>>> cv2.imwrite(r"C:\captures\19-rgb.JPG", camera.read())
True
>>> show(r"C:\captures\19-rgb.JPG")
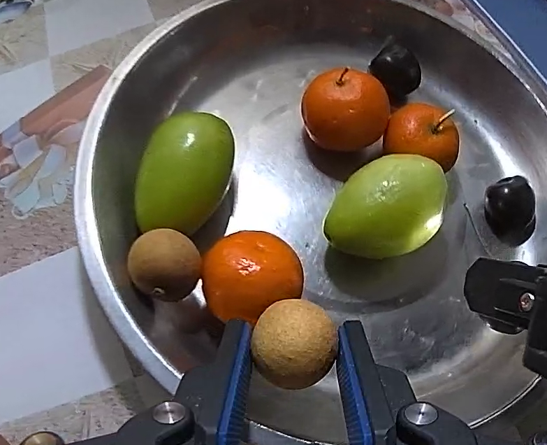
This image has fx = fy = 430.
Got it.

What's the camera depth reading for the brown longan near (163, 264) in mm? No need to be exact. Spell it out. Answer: one hundred thirty-eight millimetres
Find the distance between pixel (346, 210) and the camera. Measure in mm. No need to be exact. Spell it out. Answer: one hundred fifty-nine millimetres
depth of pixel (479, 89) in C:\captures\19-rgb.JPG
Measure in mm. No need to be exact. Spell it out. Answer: two hundred sixteen millimetres
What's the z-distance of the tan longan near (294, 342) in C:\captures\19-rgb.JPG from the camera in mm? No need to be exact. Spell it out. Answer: one hundred eight millimetres
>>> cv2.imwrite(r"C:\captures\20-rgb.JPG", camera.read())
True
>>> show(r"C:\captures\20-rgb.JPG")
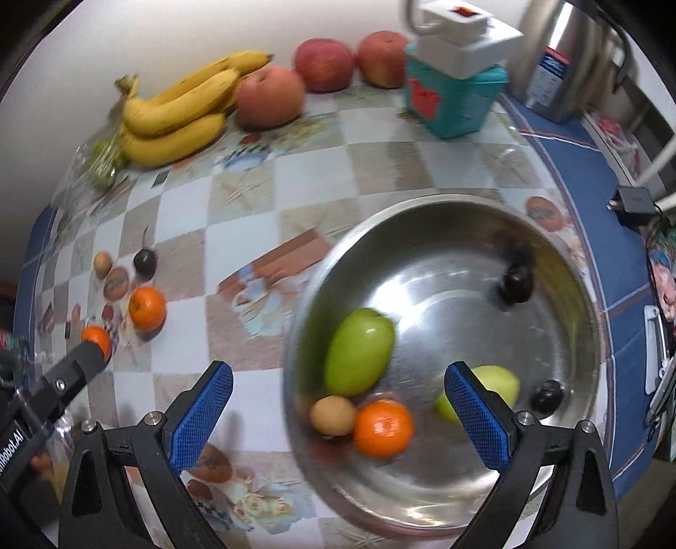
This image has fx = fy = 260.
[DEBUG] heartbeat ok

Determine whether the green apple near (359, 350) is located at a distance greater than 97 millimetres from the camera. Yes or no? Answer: yes
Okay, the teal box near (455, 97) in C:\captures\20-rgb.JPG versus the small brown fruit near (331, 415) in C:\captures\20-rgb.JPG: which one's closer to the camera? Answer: the small brown fruit
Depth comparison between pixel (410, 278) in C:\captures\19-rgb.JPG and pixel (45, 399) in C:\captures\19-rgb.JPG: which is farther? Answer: pixel (410, 278) in C:\captures\19-rgb.JPG
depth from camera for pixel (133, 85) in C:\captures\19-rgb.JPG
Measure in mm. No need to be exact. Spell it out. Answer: one hundred seventy-six millimetres
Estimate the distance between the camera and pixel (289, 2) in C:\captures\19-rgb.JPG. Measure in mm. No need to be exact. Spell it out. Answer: two hundred thirteen millimetres
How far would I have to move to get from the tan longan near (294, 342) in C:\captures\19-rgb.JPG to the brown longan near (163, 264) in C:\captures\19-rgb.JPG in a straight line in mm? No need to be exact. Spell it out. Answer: fifty-four millimetres
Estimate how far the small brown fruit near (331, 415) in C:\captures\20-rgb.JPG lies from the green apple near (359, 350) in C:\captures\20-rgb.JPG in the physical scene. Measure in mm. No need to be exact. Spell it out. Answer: forty millimetres
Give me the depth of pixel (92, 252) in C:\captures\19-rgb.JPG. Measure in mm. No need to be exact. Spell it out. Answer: one hundred thirty-nine millimetres
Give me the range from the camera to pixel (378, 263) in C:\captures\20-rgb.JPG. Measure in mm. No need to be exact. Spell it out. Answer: one hundred seventy-two millimetres
